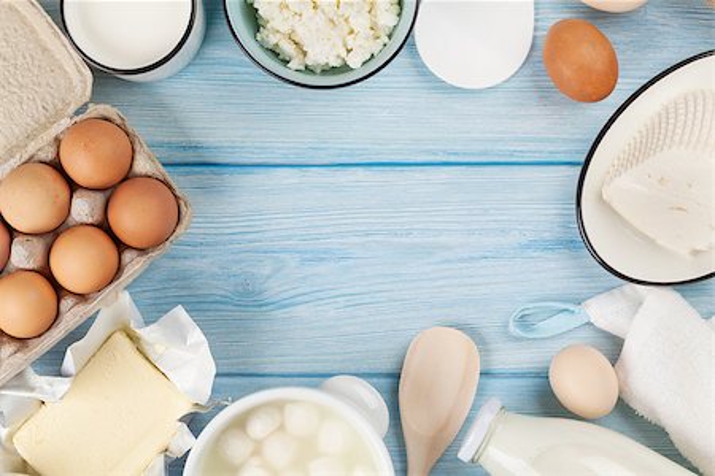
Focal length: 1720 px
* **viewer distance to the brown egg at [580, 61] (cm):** 108.6
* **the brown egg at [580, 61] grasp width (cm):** 4.3
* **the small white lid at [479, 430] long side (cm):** 4.4
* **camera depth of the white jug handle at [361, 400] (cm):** 112.1
